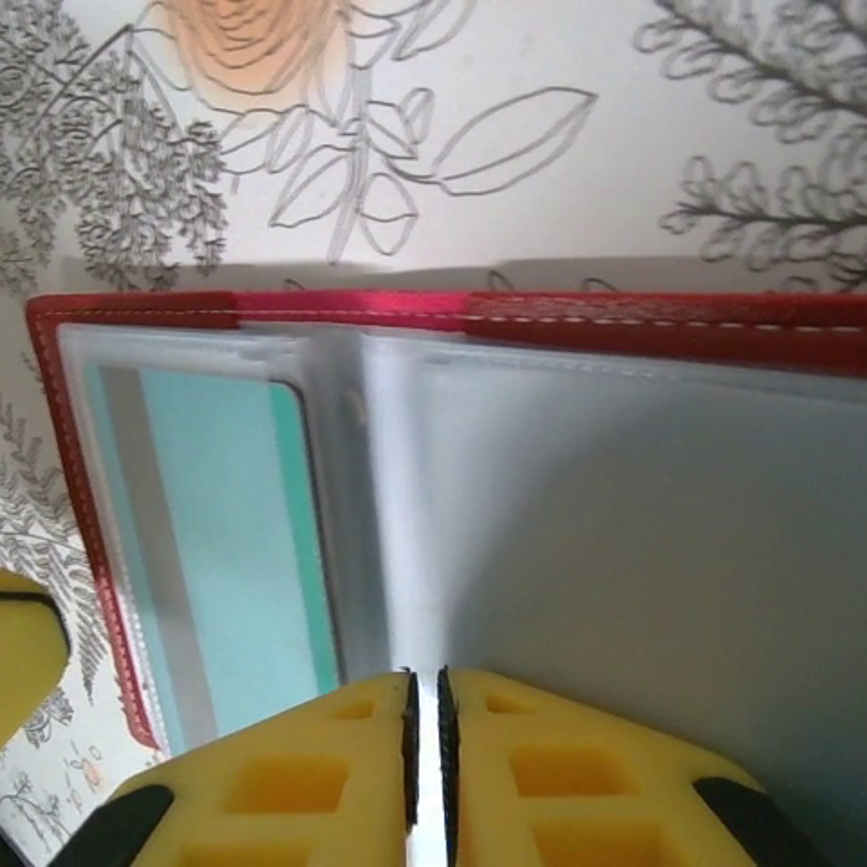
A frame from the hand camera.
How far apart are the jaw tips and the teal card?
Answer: 49 mm.
